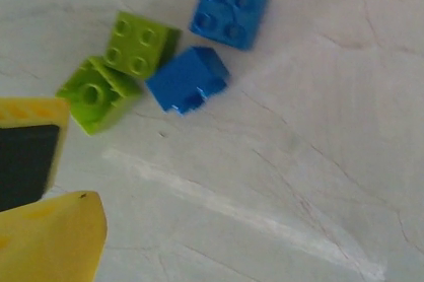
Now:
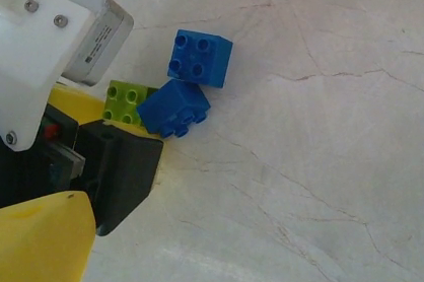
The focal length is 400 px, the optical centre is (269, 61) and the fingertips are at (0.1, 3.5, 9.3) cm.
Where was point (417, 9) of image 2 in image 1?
out of view
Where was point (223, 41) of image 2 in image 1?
out of view
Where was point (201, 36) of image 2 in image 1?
out of view
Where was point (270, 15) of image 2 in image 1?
out of view
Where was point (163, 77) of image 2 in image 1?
[185, 24]
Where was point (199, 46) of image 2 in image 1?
[233, 1]
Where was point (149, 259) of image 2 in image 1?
[147, 213]
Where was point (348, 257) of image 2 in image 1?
[373, 240]
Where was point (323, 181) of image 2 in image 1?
[359, 161]
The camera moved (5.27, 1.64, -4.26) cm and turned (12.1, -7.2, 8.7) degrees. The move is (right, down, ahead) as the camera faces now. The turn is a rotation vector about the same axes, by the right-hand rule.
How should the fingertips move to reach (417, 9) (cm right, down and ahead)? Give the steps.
Same point in image 1: out of view, so can't triangulate
Depth ≈ 22.9 cm
Right of the camera = (x − centre x) × depth ÷ focal length = (417 − 269) × 22.9 ÷ 400 = 8.5 cm
Down from the camera = (y − centre y) × depth ÷ focal length = (9 − 61) × 22.9 ÷ 400 = -3.0 cm
Offset = (right, down, depth) − fingertips = (8.5, -3.0, 22.9) − (0.1, 3.5, 9.3) = (8.4, -6.5, 13.6) cm
Would the fingertips close on that exact spot? no
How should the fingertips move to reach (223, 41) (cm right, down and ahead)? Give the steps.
Same point in image 1: out of view, so can't triangulate
Depth ≈ 25.1 cm
Right of the camera = (x − centre x) × depth ÷ focal length = (223 − 269) × 25.1 ÷ 400 = -2.9 cm
Down from the camera = (y − centre y) × depth ÷ focal length = (41 − 61) × 25.1 ÷ 400 = -1.3 cm
Offset = (right, down, depth) − fingertips = (-2.9, -1.3, 25.1) − (0.1, 3.5, 9.3) = (-3.0, -4.8, 15.8) cm
Would the fingertips close on that exact spot? no
